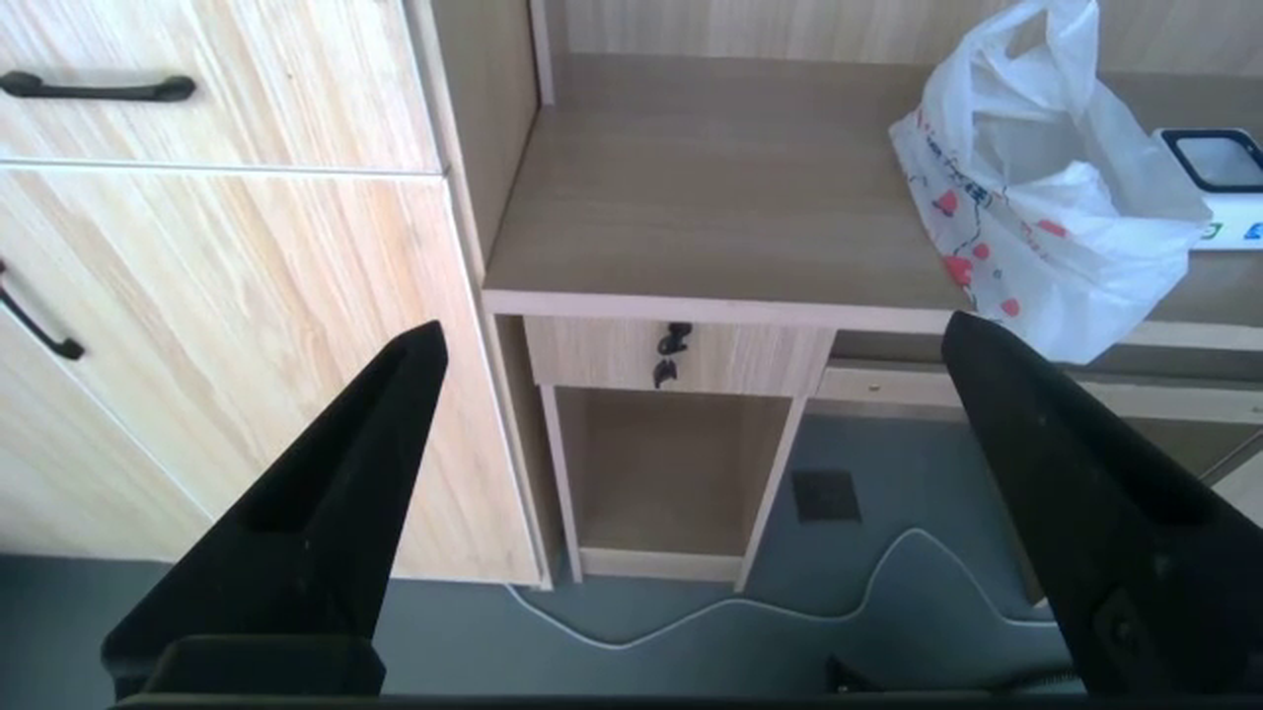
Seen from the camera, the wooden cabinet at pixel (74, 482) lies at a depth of 32 inches.
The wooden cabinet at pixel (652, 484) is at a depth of 42 inches.
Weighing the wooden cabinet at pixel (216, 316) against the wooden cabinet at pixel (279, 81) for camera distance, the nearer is the wooden cabinet at pixel (279, 81).
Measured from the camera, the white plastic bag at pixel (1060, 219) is 19 inches away.
